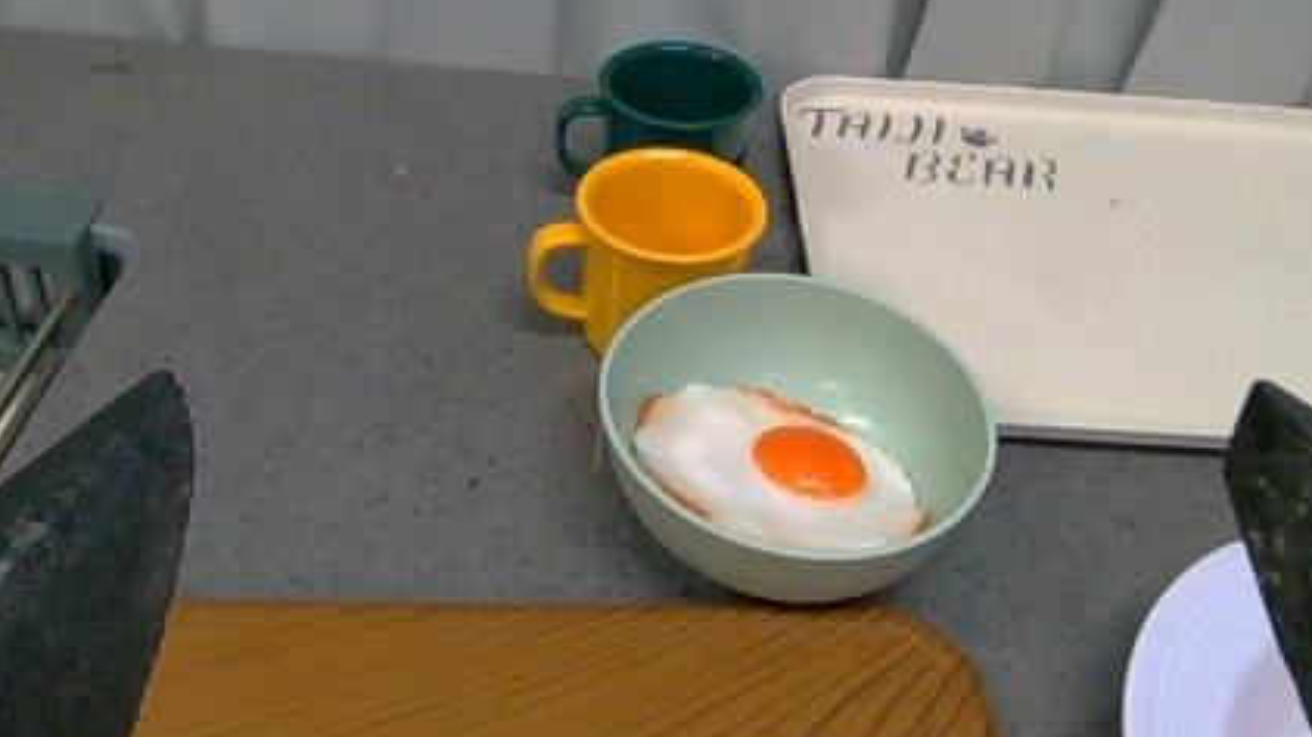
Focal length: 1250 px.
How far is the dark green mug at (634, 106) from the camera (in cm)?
58.2
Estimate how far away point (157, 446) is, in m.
0.09
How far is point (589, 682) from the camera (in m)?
0.37
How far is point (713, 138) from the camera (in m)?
0.55
